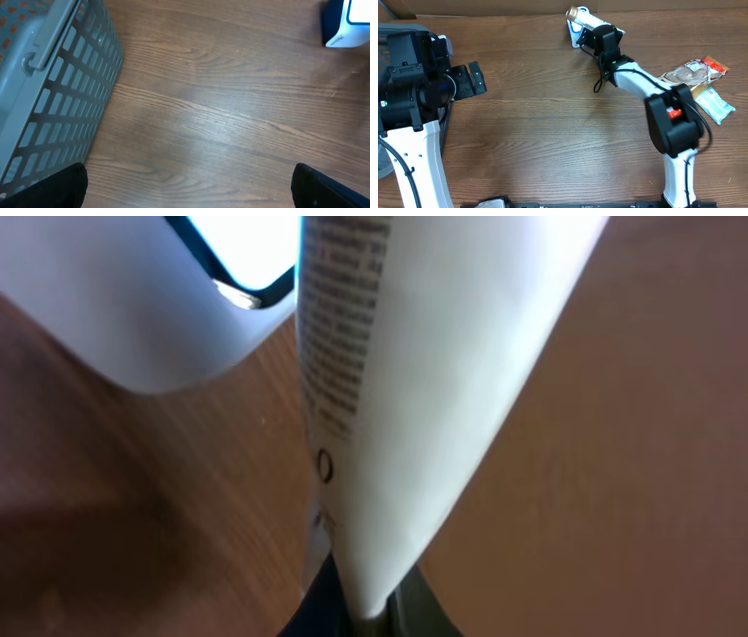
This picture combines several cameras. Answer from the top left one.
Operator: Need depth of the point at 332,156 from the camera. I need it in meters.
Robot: 0.429 meters or so.
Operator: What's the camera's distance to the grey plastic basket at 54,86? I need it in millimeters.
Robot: Close to 219 millimeters.
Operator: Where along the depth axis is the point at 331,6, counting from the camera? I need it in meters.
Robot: 0.446 meters.
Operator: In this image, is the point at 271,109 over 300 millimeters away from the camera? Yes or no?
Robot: yes
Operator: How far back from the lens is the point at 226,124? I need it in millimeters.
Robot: 437 millimeters, roughly.
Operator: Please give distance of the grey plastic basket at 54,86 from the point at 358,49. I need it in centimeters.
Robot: Around 63.1 centimeters.
